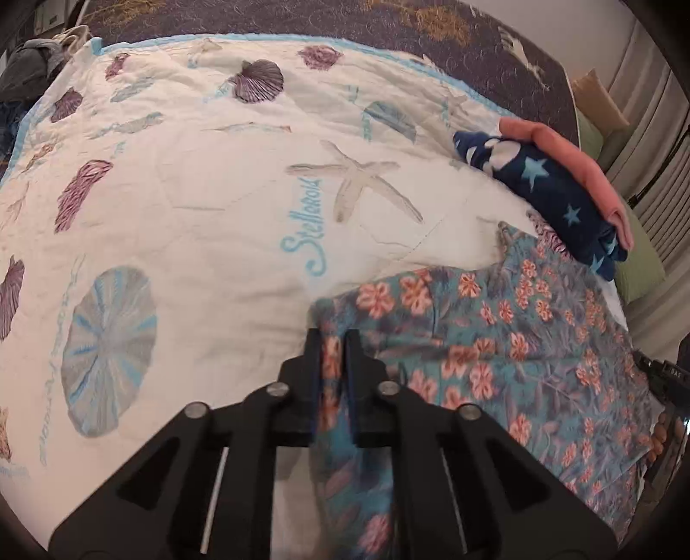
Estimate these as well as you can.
- the quilt at x=194, y=207 depth value: 163 millimetres
- the floral garment at x=496, y=345 camera depth: 128 millimetres
- farther of pixel x=323, y=451 and pixel x=198, y=78: pixel x=198, y=78
